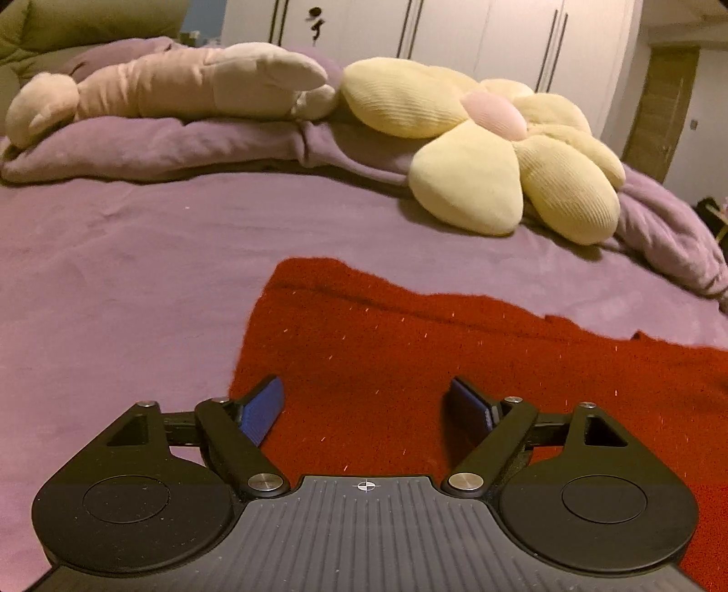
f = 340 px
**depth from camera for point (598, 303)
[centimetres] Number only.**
32.6

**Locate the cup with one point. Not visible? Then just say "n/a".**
n/a

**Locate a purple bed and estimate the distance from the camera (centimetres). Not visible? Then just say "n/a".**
(114, 273), 22.6 cm

